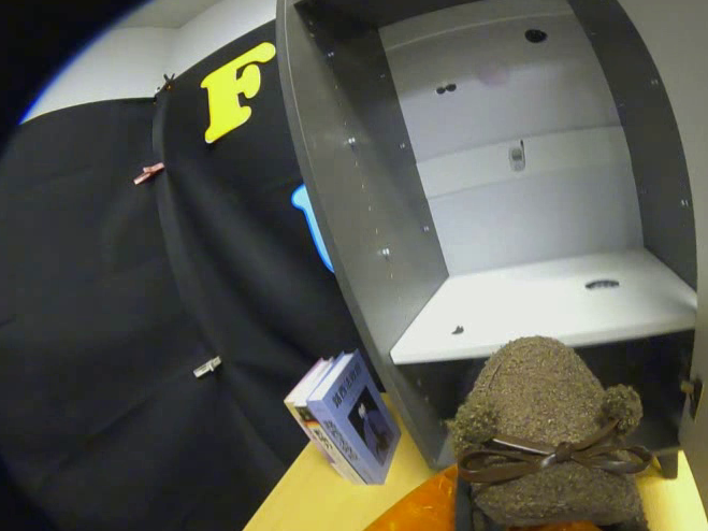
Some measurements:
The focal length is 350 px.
Q1. Give me the depth of the box at (348, 419).
Options: 48.5 inches | 31.5 inches | 13.3 inches | 20.4 inches
A1. 20.4 inches

Q2. What's the distance from my viewpoint to the cabinet at (525, 197)?
Options: 9.8 inches | 20.5 inches
A2. 20.5 inches

Q3. From the viewpoint of this shot, is pixel (462, 333) under 30 inches away?
Options: Yes | No
A3. Yes

